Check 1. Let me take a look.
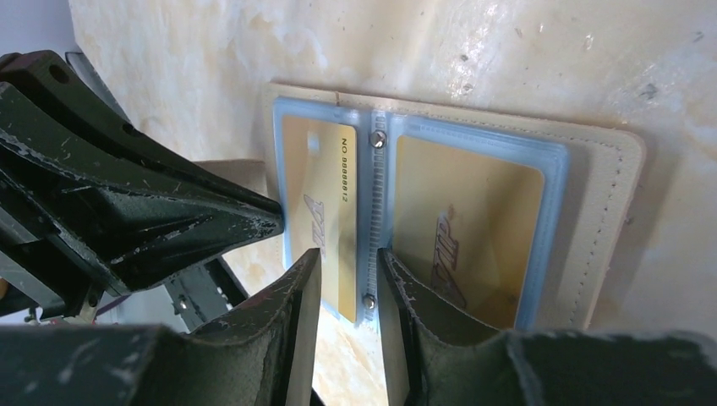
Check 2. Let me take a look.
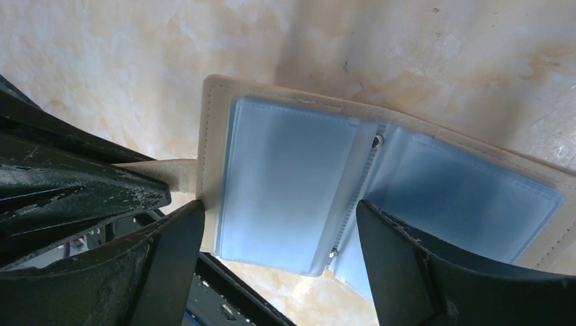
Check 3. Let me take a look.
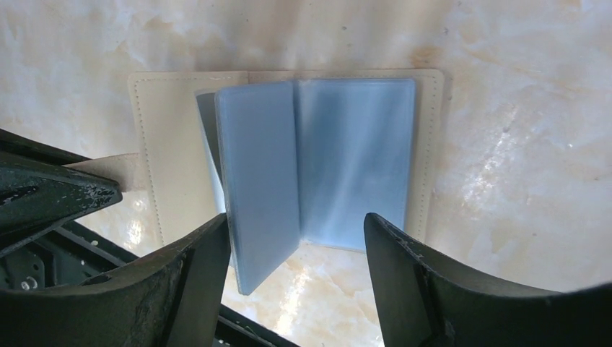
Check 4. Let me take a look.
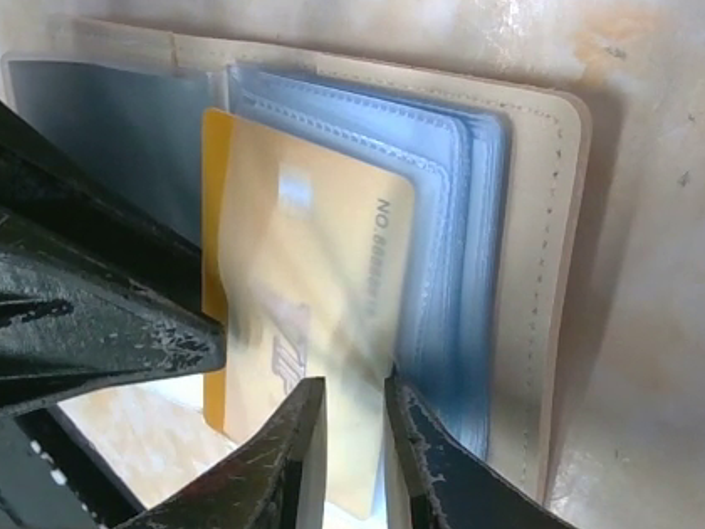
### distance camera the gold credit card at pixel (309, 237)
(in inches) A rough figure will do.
about 6 inches

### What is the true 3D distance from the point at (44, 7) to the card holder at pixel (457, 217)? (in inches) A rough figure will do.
about 6 inches

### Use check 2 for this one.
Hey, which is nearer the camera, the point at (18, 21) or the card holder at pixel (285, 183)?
the card holder at pixel (285, 183)

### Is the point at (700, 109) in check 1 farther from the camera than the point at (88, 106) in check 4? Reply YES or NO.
NO

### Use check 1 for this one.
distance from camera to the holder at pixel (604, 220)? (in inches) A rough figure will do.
about 4 inches

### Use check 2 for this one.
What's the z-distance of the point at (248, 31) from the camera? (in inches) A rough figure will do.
about 6 inches

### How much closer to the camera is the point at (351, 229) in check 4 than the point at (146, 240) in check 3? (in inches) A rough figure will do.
4 inches

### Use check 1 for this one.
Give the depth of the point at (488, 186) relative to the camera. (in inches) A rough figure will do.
about 4 inches

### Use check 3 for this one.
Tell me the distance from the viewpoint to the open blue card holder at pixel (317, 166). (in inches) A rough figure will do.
about 7 inches

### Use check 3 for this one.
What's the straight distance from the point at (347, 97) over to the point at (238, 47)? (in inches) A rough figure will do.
about 3 inches

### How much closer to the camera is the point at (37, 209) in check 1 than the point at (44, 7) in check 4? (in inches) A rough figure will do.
3 inches

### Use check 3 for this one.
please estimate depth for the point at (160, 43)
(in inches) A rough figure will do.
about 8 inches

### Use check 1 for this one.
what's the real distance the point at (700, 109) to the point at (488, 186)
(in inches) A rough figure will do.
about 2 inches

